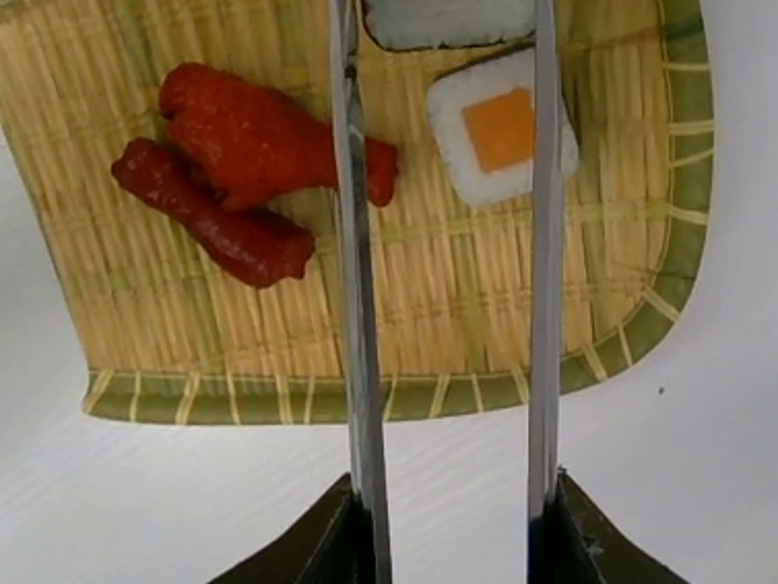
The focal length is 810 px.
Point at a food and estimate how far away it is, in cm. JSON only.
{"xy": [481, 106], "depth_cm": 24.0}
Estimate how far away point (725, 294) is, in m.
0.303
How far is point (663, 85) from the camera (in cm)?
24.5
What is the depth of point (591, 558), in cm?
10.1
